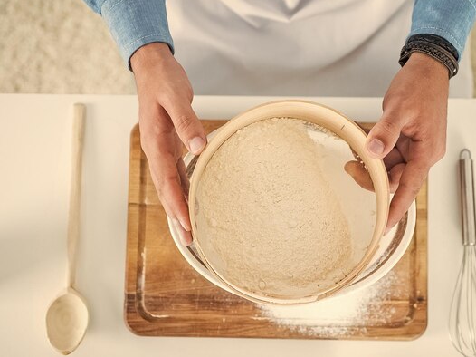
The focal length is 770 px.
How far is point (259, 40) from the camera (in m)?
1.043
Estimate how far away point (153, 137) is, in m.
0.848
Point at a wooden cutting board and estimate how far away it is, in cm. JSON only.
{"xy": [238, 316], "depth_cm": 94.9}
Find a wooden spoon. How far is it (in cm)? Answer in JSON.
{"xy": [71, 300], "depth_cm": 94.6}
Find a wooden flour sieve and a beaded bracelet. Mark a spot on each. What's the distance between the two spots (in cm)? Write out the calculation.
Wooden flour sieve: pixel (335, 128), depth ≈ 80.4 cm
Beaded bracelet: pixel (432, 51), depth ≈ 88.7 cm
Offset in the image plane ≈ 15.0 cm
Depth offset = 88.7 - 80.4 = 8.3 cm
Straight-line distance = sqrt(offset in the image plane^2 + depth offset^2) = sqrt(15.0^2 + 8.3^2) = 17.1 cm
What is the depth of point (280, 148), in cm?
81.2
